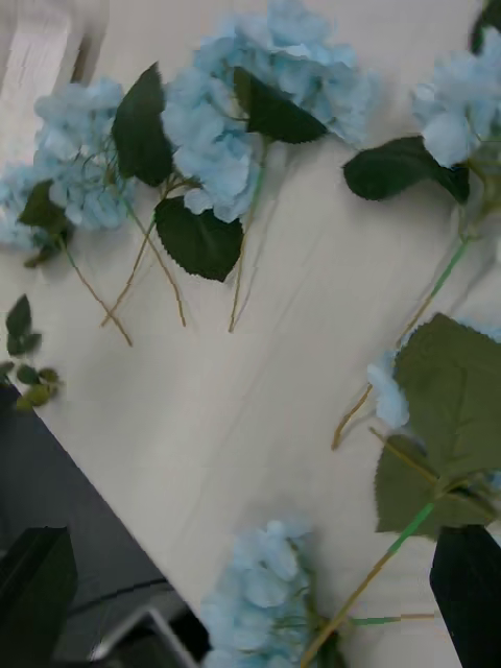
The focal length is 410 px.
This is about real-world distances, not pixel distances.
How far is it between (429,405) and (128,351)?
15.04 inches

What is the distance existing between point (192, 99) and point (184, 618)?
0.801 metres

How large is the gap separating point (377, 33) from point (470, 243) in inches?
7.92

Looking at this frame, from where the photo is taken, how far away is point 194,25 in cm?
47.1

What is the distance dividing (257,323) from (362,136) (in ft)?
0.632

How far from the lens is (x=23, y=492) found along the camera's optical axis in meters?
2.174

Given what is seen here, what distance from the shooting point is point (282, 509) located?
39.3 centimetres

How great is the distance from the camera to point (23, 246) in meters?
0.638

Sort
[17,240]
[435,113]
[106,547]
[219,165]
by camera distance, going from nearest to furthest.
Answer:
[435,113], [219,165], [17,240], [106,547]

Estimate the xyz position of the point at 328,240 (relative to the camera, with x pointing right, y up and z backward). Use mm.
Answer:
(75, 85, -369)

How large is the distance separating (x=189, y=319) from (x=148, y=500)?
0.231m

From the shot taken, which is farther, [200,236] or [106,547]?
[106,547]

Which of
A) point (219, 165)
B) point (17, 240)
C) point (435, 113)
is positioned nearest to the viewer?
point (435, 113)

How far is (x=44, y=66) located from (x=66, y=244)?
29.6cm

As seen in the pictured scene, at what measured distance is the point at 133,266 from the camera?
20.78 inches

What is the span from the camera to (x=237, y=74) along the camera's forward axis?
1.077 feet

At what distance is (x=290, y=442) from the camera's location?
389 mm

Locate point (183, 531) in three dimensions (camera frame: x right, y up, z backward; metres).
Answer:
(-0.071, -0.226, -0.469)

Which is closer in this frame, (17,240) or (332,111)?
(332,111)

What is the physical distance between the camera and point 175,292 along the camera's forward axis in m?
0.482

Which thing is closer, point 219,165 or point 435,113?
point 435,113

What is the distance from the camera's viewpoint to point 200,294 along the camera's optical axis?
45.8cm

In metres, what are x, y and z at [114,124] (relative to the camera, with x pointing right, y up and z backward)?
(-0.129, 0.208, -0.401)
